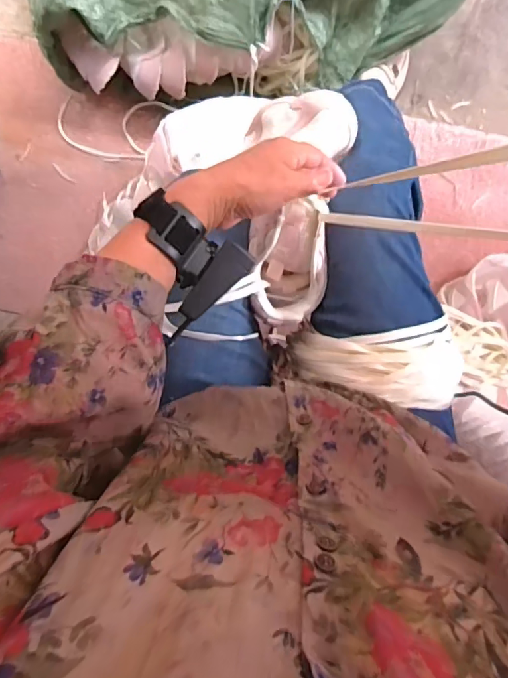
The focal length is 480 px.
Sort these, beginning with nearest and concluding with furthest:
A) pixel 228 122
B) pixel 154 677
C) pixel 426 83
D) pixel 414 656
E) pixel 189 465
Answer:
1. pixel 154 677
2. pixel 414 656
3. pixel 189 465
4. pixel 228 122
5. pixel 426 83

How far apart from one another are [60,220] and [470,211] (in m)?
0.763

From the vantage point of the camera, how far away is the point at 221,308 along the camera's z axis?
48.7cm

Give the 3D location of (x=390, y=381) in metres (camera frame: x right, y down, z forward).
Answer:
(0.133, 0.041, 0.467)

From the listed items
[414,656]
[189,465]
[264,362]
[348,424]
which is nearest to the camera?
[414,656]

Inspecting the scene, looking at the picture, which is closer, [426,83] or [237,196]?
[237,196]

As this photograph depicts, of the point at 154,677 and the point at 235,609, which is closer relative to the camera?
the point at 154,677

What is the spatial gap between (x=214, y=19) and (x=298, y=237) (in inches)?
15.33

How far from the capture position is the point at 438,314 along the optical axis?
49.3 centimetres

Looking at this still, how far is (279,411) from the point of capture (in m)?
0.427

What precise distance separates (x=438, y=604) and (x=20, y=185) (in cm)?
95.7

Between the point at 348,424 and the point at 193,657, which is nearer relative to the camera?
the point at 193,657

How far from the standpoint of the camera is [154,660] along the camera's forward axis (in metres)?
0.198

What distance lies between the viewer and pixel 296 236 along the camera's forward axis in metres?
0.490

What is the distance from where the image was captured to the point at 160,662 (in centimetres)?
19.7

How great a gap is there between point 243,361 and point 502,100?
2.423ft

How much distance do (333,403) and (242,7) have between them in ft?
1.908

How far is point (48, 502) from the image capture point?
24.6cm

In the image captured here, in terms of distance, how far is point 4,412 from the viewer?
254 millimetres

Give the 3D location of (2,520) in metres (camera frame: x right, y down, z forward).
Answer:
(-0.121, 0.087, 0.231)

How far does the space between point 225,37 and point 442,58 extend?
0.417m

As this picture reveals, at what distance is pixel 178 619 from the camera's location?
0.215 m

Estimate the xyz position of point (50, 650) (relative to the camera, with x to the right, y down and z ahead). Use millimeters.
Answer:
(-83, 127, 195)
